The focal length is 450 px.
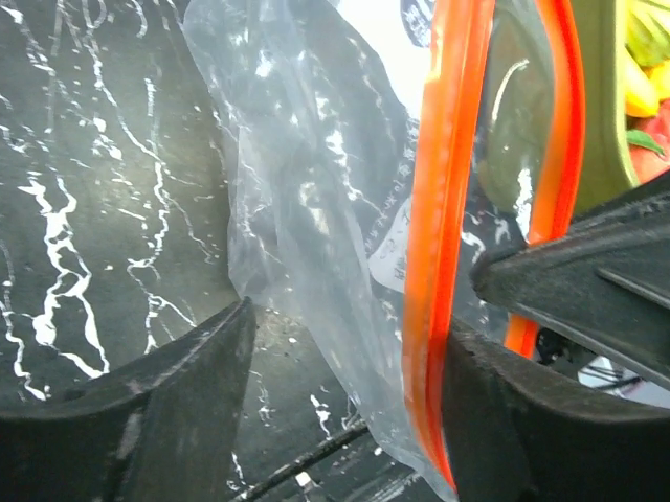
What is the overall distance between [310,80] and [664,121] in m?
0.328

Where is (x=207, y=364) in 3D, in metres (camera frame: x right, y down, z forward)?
(-0.030, 0.027, 0.107)

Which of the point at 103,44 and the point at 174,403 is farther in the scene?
the point at 103,44

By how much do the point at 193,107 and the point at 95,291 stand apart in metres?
0.153

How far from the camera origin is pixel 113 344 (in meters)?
0.325

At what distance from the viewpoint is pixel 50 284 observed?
30.9 cm

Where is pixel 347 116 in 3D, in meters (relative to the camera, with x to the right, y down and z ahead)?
(0.011, -0.119, 0.401)

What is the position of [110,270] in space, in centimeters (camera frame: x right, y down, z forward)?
(-16.0, 1.4, 32.4)

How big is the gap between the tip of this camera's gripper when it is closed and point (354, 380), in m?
0.272

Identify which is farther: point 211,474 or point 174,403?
point 211,474

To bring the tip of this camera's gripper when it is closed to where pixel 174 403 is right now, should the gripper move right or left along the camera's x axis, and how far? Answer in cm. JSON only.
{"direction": "left", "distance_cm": 3.2}

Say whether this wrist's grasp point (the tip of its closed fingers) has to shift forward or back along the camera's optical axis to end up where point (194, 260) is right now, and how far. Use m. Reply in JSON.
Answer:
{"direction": "forward", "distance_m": 0.199}

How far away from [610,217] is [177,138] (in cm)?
29.8

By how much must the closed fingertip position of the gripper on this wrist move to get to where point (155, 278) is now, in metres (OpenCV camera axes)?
(-0.134, 0.000, 0.187)

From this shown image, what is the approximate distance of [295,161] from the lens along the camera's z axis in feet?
1.253

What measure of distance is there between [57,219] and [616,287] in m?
0.328

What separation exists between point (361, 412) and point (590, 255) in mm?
314

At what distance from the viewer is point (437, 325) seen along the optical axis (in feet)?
0.403

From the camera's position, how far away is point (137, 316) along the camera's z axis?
0.331 m

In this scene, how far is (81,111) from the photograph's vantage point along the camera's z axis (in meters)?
0.316

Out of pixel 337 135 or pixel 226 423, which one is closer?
pixel 226 423

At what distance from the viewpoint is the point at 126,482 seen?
69 mm

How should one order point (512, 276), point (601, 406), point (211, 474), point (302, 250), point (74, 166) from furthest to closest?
point (302, 250) > point (74, 166) > point (512, 276) > point (211, 474) > point (601, 406)

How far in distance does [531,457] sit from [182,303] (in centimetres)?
31.4

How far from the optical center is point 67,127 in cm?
31.3

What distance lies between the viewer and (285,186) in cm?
37.7

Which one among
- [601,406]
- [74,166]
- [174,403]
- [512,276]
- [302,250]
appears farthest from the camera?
[302,250]
